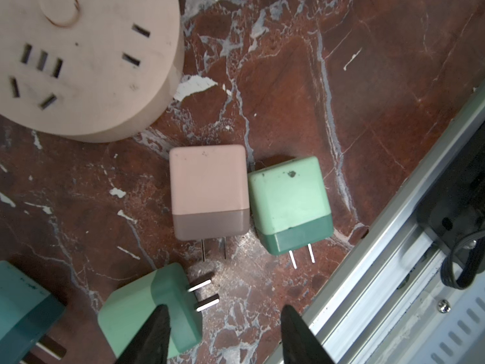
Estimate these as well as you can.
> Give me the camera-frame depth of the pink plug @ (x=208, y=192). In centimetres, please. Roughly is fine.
11
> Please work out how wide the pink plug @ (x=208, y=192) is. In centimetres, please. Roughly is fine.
4
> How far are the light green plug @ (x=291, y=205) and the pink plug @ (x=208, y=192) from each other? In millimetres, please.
46
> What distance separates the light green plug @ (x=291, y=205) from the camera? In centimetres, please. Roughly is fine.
12
